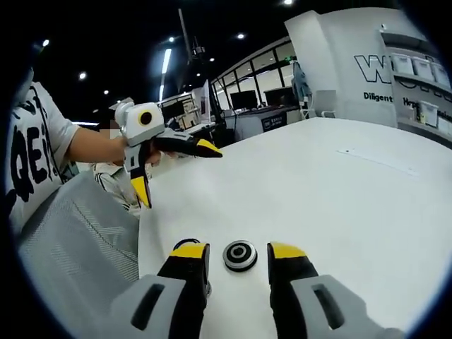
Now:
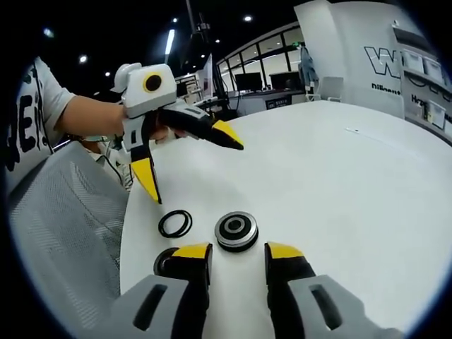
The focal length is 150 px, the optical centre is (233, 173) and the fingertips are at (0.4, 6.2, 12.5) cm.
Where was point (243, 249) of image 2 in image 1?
[245, 269]
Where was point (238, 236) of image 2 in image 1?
[241, 260]
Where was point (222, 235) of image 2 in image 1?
[228, 259]
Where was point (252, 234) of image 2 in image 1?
[252, 257]
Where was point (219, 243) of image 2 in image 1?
[226, 264]
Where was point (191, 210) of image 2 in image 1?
[197, 236]
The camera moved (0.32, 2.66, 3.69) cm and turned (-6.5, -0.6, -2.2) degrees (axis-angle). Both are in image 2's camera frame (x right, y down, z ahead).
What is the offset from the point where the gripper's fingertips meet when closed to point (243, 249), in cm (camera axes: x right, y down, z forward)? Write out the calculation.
Same point in image 1: (245, 269)
Lens distortion: too large to triangulate
Estimated depth ≈ 13.1 cm
Right of the camera ≈ 1.0 cm
Down from the camera ≈ 7.3 cm
Offset = (right, down, depth) - fingertips = (1.0, 7.3, 13.1) - (0.4, 6.2, 12.5) = (0.6, 1.1, 0.6) cm
If I closed now, would that point be between the fingertips? maybe
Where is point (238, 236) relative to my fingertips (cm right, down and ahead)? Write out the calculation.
Same point in image 1: (241, 260)
Lens distortion: too large to triangulate
Estimated depth ≈ 13.2 cm
Right of the camera ≈ 0.5 cm
Down from the camera ≈ 5.9 cm
Offset = (right, down, depth) - fingertips = (0.5, 5.9, 13.2) - (0.4, 6.2, 12.5) = (0.1, -0.3, 0.7) cm
If I closed now, would that point be between the fingertips? maybe
